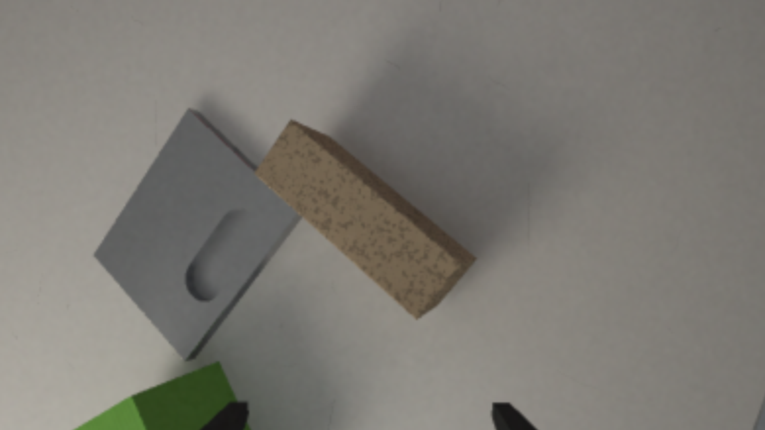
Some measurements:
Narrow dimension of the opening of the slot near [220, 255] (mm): 25 mm
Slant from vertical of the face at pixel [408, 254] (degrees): 90°
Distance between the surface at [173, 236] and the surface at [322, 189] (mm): 115 mm
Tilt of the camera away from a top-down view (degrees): 19°
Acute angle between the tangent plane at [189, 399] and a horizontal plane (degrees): 90°
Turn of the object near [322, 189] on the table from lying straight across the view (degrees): 39°
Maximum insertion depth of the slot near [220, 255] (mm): 6 mm
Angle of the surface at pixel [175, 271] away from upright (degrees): 89°
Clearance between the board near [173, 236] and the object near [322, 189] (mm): 9 mm
